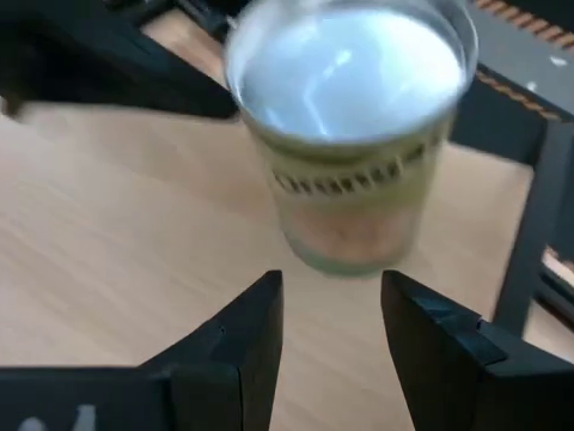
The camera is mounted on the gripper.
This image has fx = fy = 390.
Compared with pixel (254, 213), is pixel (25, 102) closer to the camera? (Y/N) -> Y
need distance pixel (492, 25) to pixel (184, 231) -> 185.1 centimetres
What's the front-to-back distance from pixel (144, 98) to pixel (184, 231), relative to the camera? -> 6.1 centimetres
So is pixel (156, 195) further from the camera than 40 centimetres, would you say? (Y/N) -> N
